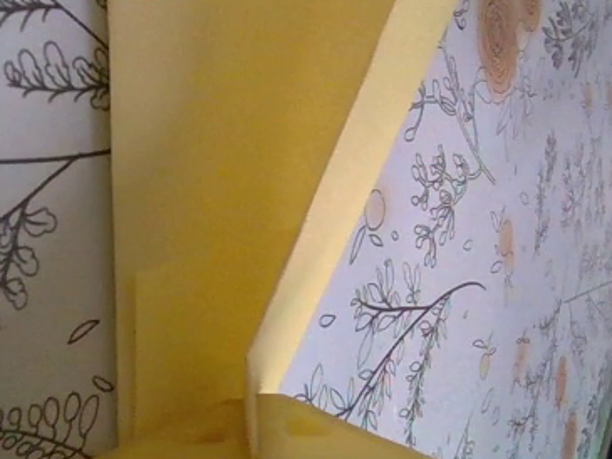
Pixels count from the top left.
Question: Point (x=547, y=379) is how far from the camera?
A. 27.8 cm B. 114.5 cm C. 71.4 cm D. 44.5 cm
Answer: A

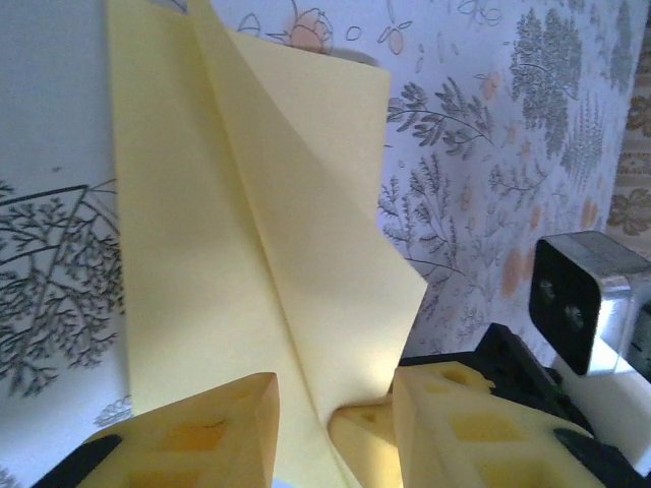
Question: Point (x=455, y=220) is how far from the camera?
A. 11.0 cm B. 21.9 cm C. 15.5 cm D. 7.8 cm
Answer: B

